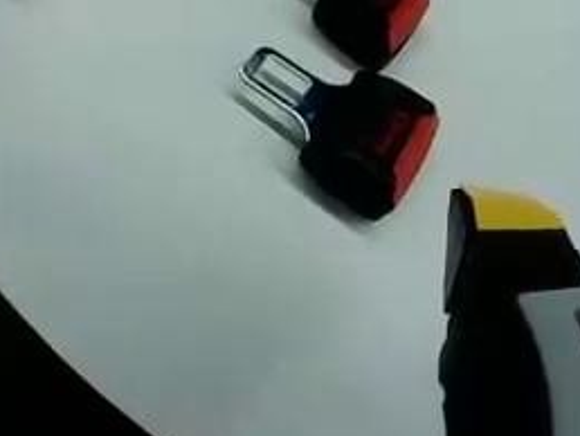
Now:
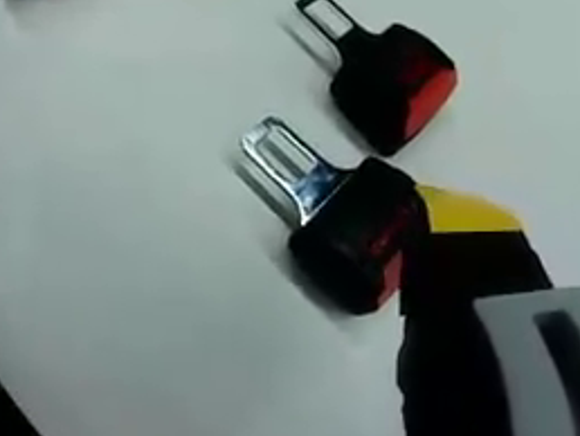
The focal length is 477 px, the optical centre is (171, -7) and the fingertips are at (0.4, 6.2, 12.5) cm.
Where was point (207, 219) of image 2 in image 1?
[216, 147]
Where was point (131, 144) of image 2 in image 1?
[135, 90]
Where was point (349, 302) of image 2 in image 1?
[365, 208]
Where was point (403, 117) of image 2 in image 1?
[385, 32]
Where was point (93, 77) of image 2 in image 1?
[90, 34]
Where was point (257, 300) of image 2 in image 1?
[275, 216]
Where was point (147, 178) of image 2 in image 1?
[154, 118]
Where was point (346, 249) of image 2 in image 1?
[352, 155]
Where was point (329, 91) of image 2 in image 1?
[311, 19]
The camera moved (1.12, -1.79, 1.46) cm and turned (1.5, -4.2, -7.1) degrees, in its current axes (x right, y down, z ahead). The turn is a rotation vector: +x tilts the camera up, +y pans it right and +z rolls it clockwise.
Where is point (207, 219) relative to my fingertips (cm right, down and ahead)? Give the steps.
Match in image 1: (216, 147)
Lens distortion: too large to triangulate
Depth by eye ≈ 18.1 cm
Right of the camera ≈ 1.5 cm
Down from the camera ≈ 9.3 cm
From the fingertips = (right, down, depth) - fingertips = (1.5, 9.3, 18.1) - (0.4, 6.2, 12.5) = (1.1, 3.1, 5.6) cm
If I closed now, would that point be between the fingertips? no
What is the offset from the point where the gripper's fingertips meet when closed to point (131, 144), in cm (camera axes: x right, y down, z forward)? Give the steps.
Match in image 1: (135, 90)
Lens distortion: too large to triangulate
Depth by eye ≈ 20.2 cm
Right of the camera ≈ -1.7 cm
Down from the camera ≈ 6.7 cm
From the fingertips = (right, down, depth) - fingertips = (-1.7, 6.7, 20.2) - (0.4, 6.2, 12.5) = (-2.1, 0.5, 7.7) cm
If I closed now, would that point be between the fingertips? no
